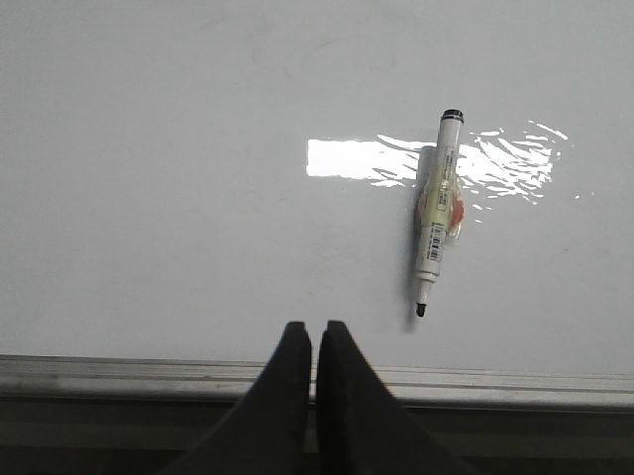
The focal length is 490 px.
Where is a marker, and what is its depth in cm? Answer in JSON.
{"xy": [434, 203], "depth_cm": 30.7}
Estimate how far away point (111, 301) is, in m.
0.288
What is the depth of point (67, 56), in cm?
34.1
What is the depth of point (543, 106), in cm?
37.0
